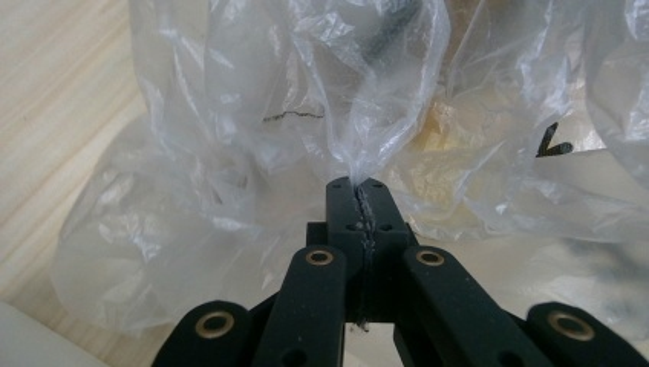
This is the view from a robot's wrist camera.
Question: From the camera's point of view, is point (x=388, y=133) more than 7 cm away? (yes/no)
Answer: yes

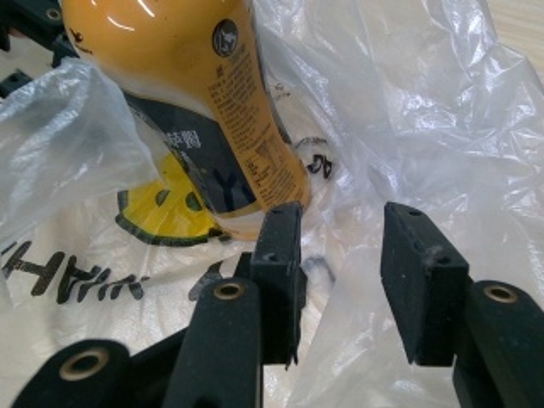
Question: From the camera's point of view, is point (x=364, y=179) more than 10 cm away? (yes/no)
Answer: yes

